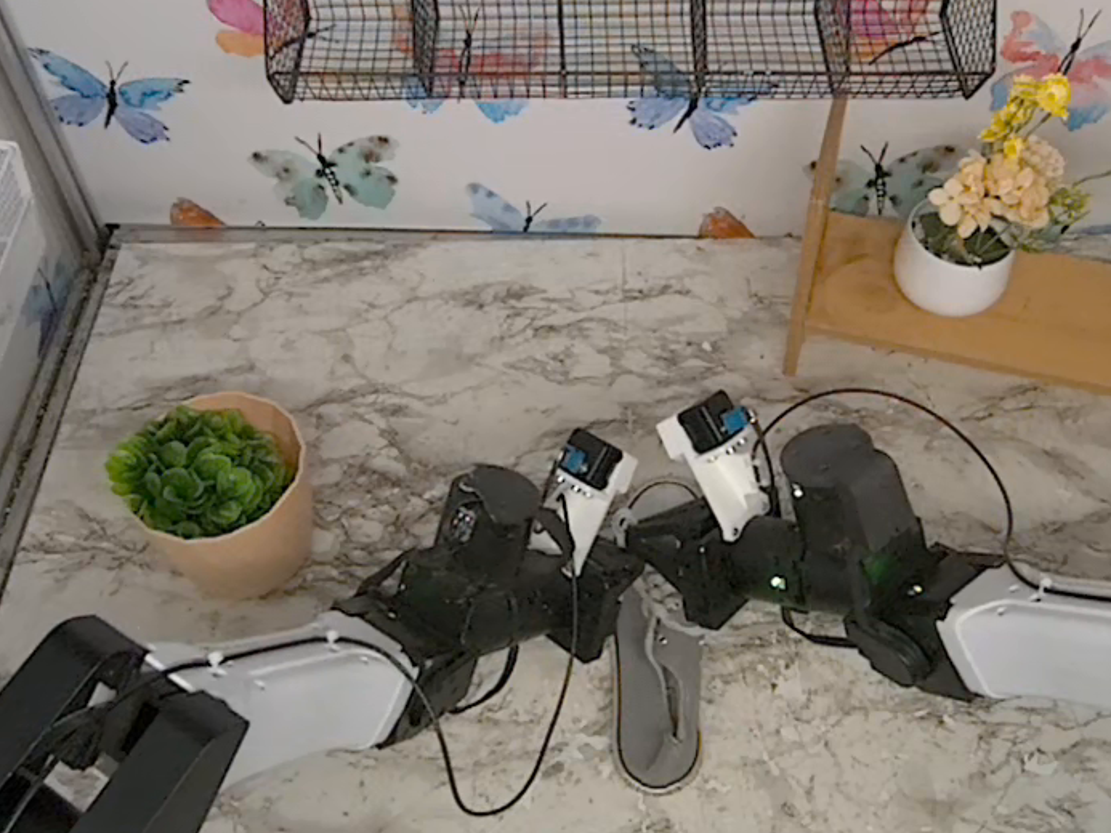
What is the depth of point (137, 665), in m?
0.511
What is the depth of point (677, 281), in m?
1.203
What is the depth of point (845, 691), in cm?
92.8
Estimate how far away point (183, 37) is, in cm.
109.4
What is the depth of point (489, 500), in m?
0.725
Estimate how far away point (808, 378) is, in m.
1.119
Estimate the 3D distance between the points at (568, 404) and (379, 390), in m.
0.176
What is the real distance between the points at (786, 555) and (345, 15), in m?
0.594
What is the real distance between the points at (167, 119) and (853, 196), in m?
0.676
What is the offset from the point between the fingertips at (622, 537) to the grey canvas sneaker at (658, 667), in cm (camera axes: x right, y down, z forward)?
2.6, 9.8, 1.4
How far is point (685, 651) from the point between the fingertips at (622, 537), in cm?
10.2
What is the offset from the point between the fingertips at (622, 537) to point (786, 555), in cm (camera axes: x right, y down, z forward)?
10.3, -0.5, -10.3
